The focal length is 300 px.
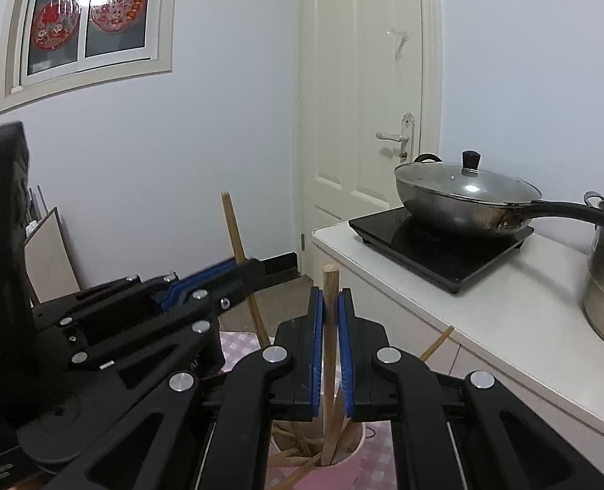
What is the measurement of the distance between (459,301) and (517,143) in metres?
0.500

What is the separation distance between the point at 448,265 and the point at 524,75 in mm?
559

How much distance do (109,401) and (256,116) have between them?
1.642 meters

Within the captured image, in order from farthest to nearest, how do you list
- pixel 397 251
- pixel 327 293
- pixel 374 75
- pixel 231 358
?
pixel 374 75, pixel 397 251, pixel 231 358, pixel 327 293

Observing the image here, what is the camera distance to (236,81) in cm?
139.1

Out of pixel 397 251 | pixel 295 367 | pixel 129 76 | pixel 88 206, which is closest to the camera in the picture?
pixel 295 367

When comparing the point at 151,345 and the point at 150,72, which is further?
the point at 150,72

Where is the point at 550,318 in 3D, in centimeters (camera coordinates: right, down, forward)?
(37.9, 12.5, 34.0)

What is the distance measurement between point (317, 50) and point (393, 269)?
1226 mm

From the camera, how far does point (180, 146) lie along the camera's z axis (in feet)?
4.606

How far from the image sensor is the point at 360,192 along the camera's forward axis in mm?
1256

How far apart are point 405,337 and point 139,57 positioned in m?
1.661

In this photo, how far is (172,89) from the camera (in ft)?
4.158

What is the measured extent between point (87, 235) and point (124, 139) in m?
0.545

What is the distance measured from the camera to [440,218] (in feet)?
1.601

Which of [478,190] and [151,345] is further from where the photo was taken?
[478,190]

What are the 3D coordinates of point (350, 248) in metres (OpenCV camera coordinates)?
(0.097, 0.008, 0.597)

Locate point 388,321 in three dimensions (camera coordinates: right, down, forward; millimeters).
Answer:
(145, 133, 490)

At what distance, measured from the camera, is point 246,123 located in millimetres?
1511

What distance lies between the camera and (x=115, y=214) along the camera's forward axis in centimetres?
136.6

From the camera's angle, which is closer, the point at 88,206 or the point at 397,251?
the point at 397,251

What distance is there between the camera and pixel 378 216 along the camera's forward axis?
62.9 centimetres

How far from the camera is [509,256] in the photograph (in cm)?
51.8
